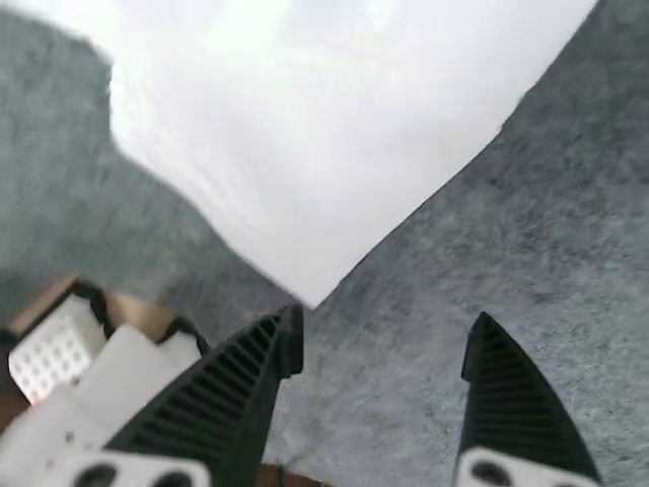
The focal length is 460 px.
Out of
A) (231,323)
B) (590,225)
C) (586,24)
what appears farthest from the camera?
(231,323)

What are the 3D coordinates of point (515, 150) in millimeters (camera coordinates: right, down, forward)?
(70, -36, 177)

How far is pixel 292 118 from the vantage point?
0.178 m

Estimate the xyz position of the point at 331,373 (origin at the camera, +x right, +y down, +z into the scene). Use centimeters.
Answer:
(-0.2, 6.8, 24.1)

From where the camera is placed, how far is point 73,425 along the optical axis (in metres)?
0.168

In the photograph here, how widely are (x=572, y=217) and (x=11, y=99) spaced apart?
23.3 centimetres

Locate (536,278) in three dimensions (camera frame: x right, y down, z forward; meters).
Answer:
(0.090, 0.015, 0.203)

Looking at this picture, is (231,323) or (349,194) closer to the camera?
(349,194)

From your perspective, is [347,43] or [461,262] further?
[461,262]

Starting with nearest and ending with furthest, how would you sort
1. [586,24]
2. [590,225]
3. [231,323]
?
[586,24] → [590,225] → [231,323]

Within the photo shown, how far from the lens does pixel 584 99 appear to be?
6.51 inches

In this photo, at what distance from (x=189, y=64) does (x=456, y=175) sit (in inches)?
4.39

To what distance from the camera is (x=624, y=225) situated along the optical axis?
0.187 meters

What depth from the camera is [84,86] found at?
18.0cm

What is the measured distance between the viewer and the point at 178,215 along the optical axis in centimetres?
20.3

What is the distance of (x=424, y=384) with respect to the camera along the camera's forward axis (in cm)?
23.9

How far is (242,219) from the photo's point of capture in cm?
20.1

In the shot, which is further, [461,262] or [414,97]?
[461,262]

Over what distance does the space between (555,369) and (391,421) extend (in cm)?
9.0

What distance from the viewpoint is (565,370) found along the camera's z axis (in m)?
0.226

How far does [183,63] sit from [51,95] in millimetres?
58

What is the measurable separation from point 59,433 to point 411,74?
181mm

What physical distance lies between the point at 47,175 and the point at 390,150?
14.9 cm
